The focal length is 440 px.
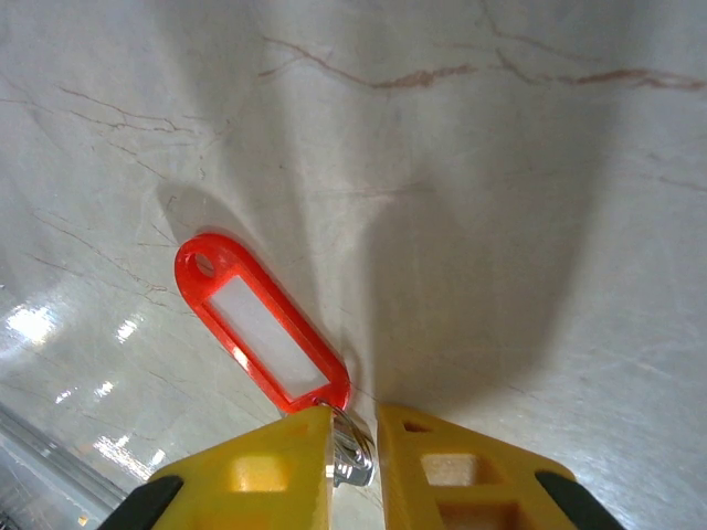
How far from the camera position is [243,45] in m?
0.063

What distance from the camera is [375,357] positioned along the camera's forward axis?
0.275 feet

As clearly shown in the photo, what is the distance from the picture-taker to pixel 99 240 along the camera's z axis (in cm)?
11.0

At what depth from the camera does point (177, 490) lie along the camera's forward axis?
0.200 ft

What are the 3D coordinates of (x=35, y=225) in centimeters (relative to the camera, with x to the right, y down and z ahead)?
(-8.9, -1.2, 12.3)

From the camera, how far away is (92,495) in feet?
0.874

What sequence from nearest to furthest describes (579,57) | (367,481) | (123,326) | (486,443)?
(579,57)
(486,443)
(367,481)
(123,326)

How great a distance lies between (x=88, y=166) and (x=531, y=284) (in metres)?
0.094

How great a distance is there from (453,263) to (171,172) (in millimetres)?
57

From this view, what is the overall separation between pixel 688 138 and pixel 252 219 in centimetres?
6.4

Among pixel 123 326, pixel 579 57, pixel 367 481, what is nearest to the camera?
pixel 579 57

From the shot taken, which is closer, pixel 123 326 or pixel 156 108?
pixel 156 108

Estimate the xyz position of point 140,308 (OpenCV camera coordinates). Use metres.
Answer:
(-0.057, 0.011, 0.118)

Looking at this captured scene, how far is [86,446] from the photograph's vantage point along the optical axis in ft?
0.713

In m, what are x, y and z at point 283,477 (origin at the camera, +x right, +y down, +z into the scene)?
(-0.011, 0.035, 0.072)

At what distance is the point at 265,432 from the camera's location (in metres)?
0.078

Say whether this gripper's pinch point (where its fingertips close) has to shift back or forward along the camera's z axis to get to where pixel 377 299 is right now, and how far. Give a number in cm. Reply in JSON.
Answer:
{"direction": "back", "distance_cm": 1.7}

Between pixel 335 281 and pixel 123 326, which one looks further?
pixel 123 326

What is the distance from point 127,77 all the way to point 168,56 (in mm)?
12

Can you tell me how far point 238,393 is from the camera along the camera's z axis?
11.6 centimetres

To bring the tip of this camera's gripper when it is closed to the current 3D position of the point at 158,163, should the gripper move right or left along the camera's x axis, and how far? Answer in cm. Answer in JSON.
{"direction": "left", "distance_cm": 3.9}

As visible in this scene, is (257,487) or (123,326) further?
(123,326)

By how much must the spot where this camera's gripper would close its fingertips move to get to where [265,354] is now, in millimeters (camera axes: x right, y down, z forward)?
(-21, -15, 7)

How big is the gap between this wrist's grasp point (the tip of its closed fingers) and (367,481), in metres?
0.022

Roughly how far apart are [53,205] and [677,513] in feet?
0.484

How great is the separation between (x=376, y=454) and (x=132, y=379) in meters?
0.092

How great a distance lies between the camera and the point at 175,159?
0.269 ft
